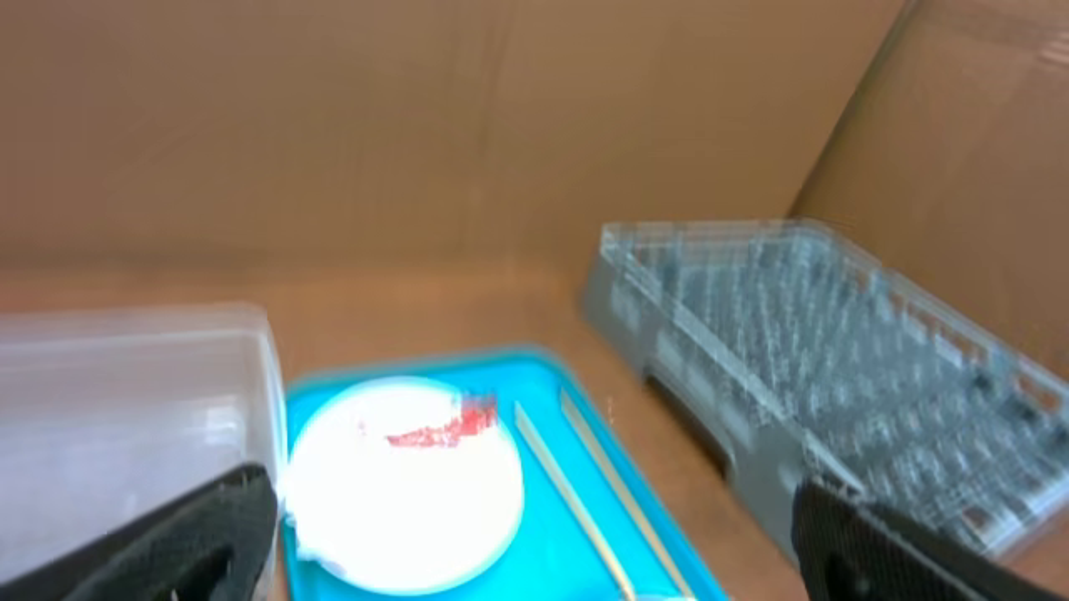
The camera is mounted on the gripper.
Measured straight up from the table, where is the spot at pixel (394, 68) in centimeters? 26.0
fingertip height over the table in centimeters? 32.2
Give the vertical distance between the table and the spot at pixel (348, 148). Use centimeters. 16.8
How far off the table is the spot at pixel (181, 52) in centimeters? 24.6
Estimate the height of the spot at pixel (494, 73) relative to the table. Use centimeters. 27.2
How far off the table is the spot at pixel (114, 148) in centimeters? 14.8
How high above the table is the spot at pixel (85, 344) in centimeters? 10.1
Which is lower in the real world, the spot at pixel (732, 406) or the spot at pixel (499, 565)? spot at pixel (499, 565)
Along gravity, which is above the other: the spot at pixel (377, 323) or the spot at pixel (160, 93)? spot at pixel (160, 93)
